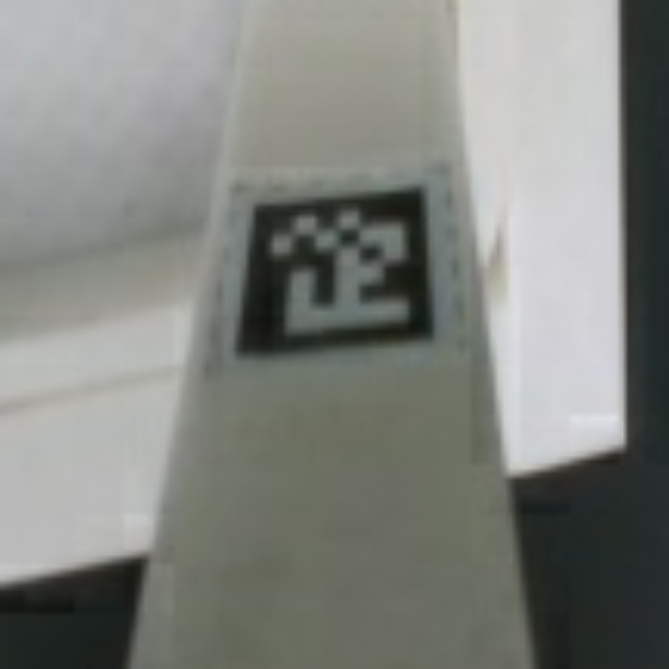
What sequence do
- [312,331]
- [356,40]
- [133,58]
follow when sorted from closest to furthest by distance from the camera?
[312,331]
[356,40]
[133,58]

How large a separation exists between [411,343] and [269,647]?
0.029 m

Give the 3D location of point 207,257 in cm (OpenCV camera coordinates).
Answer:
(-1.5, -0.5, 11.2)

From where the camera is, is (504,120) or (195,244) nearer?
(504,120)

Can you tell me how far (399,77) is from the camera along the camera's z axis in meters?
0.133

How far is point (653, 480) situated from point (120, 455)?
4.62 inches

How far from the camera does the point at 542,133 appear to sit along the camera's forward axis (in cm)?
17.5

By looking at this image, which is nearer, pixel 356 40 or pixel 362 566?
pixel 362 566

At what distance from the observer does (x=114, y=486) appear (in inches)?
7.64

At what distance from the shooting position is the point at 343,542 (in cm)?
8.3

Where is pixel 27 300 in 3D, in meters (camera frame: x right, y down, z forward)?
(-0.063, -0.004, 0.202)

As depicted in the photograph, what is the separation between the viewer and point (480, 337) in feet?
0.322

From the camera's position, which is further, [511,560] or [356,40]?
[356,40]

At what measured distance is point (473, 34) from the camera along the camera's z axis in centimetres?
17.1

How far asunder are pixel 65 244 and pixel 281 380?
12.6 cm

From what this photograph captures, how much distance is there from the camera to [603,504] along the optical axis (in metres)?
0.222

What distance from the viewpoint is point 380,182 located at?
118mm

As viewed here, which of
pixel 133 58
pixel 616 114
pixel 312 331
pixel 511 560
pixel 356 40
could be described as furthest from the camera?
pixel 133 58

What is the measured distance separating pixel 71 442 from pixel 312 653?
0.127 meters

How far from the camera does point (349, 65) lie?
0.448 ft

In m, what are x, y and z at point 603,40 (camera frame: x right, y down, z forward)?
(0.047, -0.029, 0.171)

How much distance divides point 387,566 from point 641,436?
0.151 metres
